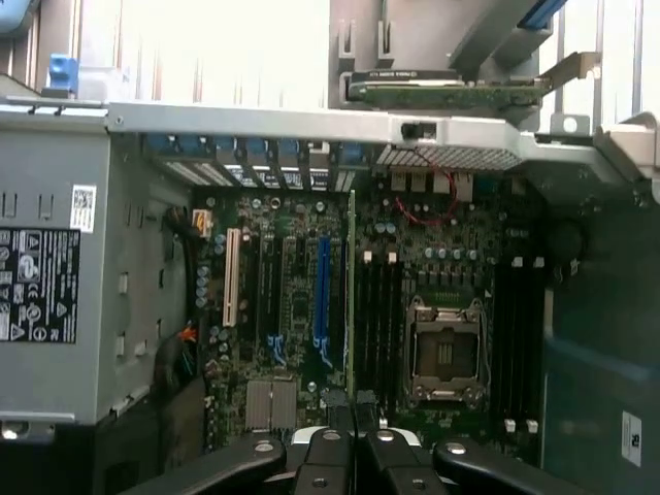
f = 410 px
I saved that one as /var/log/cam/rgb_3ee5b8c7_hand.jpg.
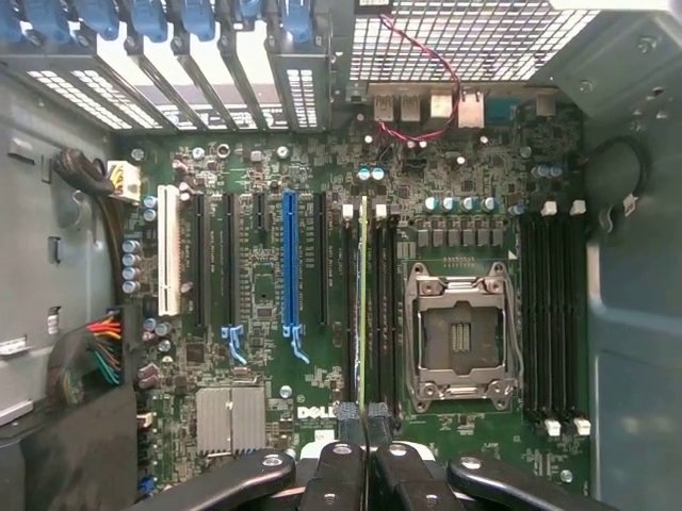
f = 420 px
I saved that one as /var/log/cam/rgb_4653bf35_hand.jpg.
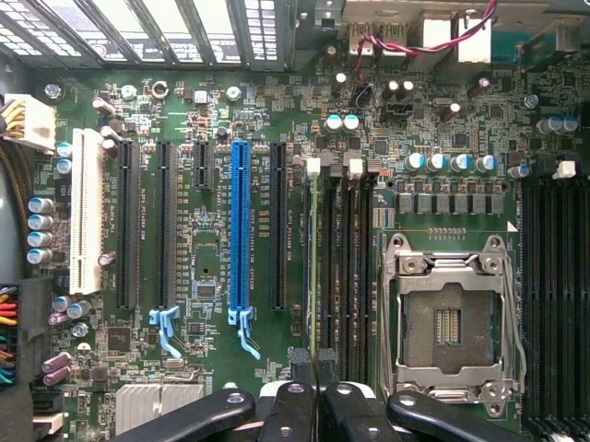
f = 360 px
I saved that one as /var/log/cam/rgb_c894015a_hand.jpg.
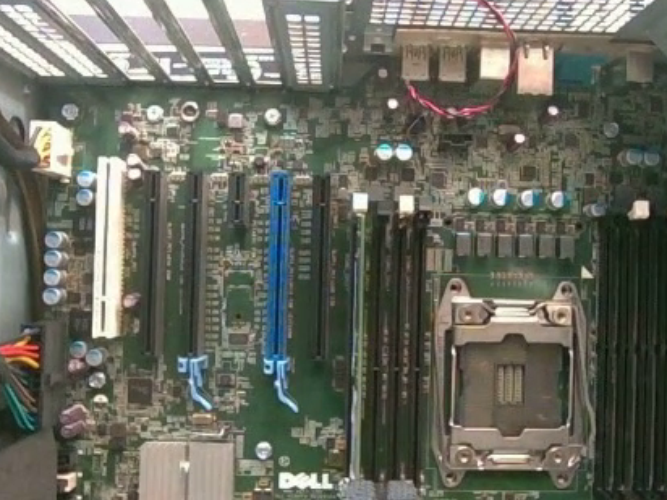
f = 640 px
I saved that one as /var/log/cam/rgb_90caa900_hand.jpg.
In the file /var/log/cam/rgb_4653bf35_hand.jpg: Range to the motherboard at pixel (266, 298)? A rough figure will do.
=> The depth is 29 cm.
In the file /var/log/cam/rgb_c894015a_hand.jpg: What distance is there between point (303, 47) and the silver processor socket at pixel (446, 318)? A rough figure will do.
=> Around 17 cm, point to point.
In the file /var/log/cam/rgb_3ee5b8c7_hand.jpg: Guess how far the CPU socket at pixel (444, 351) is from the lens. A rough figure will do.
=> It's 37 cm away.
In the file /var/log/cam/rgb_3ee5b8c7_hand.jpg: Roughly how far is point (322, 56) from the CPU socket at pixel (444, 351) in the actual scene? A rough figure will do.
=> Straight line: 30 cm.
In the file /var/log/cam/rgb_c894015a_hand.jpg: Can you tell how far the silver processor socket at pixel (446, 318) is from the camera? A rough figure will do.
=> Estimated at 20 cm.
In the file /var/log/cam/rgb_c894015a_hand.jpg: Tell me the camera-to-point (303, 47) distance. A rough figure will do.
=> It's roughly 20 cm from the lens.
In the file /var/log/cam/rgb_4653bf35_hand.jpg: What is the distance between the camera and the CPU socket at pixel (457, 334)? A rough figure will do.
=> 29 cm.
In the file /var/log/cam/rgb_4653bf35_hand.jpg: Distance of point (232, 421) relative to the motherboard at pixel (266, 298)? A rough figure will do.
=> About 8 cm apart.
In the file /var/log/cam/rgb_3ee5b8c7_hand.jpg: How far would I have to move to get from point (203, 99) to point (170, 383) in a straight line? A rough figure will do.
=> ~26 cm
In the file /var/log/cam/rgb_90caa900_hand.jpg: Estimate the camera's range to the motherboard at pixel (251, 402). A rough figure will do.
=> Around 32 cm.
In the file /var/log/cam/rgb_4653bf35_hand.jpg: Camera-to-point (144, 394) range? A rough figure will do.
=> It's about 28 cm away.
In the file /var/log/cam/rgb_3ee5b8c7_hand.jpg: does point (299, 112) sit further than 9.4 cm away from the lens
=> yes
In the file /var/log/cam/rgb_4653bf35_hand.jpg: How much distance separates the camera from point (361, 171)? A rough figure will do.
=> About 29 cm.
